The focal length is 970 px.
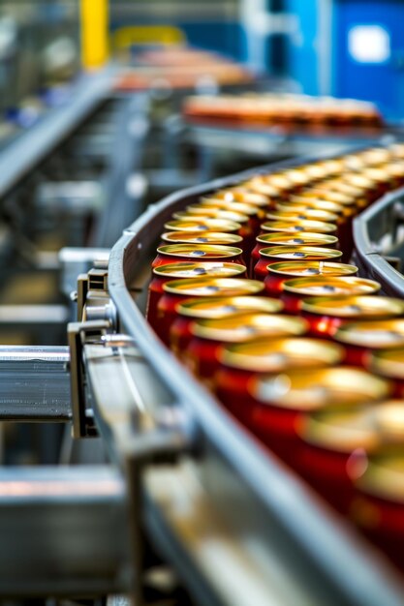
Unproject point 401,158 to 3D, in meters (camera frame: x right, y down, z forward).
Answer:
(0.72, -0.52, 3.50)

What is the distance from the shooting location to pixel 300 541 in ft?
2.68

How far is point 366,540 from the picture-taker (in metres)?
0.90

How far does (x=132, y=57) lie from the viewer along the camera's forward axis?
1733 centimetres

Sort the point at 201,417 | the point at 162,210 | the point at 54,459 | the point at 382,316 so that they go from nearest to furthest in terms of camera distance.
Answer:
the point at 201,417 → the point at 382,316 → the point at 162,210 → the point at 54,459

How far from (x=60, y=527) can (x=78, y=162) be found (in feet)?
22.6

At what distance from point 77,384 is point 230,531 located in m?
0.61

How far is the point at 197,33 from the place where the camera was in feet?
79.5

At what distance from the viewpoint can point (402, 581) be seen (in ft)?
2.68

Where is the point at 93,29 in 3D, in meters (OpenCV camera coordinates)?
(-2.43, -6.12, 21.77)

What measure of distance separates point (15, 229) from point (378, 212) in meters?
2.98

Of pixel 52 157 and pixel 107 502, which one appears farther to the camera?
pixel 52 157

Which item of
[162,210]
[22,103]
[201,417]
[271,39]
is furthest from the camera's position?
[271,39]

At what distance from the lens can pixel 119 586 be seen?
121 centimetres

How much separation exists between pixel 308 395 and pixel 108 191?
4.47 meters

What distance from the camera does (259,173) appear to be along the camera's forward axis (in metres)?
3.09

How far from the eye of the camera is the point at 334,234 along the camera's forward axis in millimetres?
2172

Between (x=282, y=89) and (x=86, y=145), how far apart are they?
11.2 feet

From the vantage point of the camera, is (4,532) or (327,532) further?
(4,532)

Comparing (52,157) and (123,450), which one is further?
(52,157)

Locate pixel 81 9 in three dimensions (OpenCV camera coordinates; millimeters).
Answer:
(-2523, -6176, 20453)

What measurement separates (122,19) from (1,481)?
24576 millimetres

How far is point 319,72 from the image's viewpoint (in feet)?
32.8
